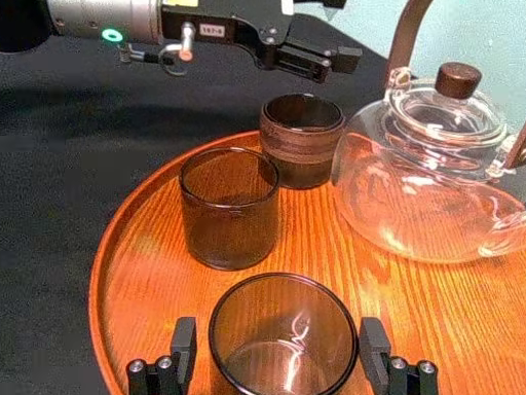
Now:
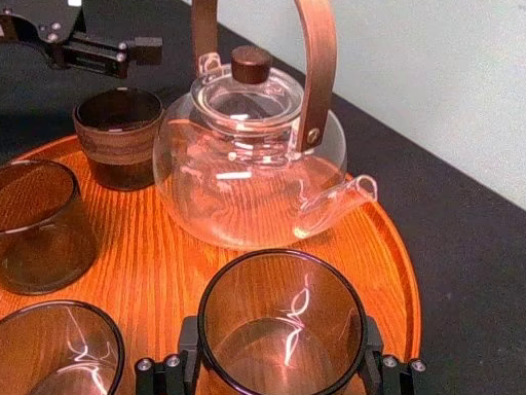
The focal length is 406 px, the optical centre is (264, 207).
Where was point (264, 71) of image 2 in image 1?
[471, 87]
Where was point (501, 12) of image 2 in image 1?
out of view
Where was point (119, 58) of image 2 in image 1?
[325, 63]
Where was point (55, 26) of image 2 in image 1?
[273, 30]
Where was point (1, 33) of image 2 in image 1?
[222, 34]
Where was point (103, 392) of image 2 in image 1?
[291, 371]
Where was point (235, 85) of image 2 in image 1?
[435, 98]
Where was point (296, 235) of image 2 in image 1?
[479, 252]
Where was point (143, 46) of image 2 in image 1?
[345, 55]
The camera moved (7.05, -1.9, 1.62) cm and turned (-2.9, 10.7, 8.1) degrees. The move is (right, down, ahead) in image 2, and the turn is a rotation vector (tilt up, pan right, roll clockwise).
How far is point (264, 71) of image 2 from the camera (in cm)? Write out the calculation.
In image 1: (471, 87)
Lens distortion: small
Without the rotation = (471, 87) rotated by (2.9, -10.7, -8.1) degrees = (367, 52)
Disparity in x = 367 - 264 = 103 px
Pixels from centre = 367 - 264 = 103 px
Depth = (focal length · move right - pixels from centre · move ahead) / disparity = (406 · 7.05 - 103 · 1.62) / 103 = (2862.3 - 166.86) / 103 = 2695.44 / 103 = 26.2 cm
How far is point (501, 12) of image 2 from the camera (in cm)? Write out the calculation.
In image 1: out of view, so can't triangulate
Depth ≈ 31.9 cm
